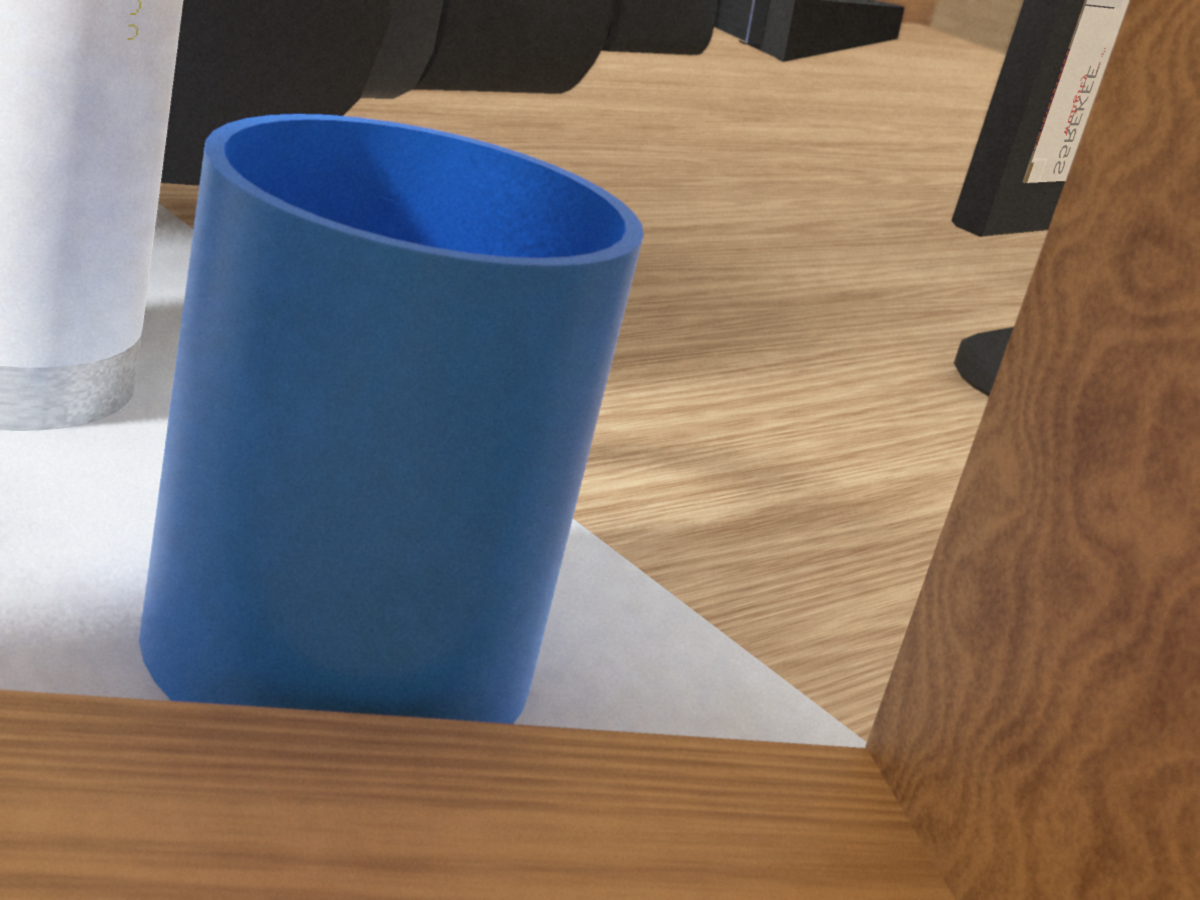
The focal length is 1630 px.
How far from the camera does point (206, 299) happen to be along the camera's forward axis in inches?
9.91

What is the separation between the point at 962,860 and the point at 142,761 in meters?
0.12

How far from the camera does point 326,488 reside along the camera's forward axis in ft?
0.82

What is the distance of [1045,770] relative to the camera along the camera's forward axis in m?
0.23

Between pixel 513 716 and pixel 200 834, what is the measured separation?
0.253 feet

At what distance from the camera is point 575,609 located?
0.34 m

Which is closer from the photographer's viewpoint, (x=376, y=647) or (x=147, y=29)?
(x=376, y=647)

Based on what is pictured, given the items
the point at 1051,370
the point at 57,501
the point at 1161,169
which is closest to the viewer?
the point at 1161,169

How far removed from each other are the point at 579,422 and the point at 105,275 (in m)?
0.13

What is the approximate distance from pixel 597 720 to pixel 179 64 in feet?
0.68

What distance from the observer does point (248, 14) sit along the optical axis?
40.8cm

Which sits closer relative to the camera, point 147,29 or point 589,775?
point 589,775

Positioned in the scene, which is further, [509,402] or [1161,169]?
[509,402]

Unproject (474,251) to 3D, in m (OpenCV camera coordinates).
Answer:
(-0.023, -0.037, 0.303)

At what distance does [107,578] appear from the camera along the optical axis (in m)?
0.30

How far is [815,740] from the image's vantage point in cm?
31.1

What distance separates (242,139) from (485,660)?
9.5 centimetres

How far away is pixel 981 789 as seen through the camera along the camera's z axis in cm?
24.7

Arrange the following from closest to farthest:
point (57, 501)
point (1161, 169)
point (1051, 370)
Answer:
point (1161, 169) < point (1051, 370) < point (57, 501)

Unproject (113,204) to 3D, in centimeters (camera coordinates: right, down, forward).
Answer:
(-10.1, -5.1, 34.0)

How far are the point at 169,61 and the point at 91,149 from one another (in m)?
0.03

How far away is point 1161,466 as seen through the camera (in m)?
0.21

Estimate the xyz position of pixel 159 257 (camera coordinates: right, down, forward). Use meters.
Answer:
(-0.125, -0.055, 0.463)
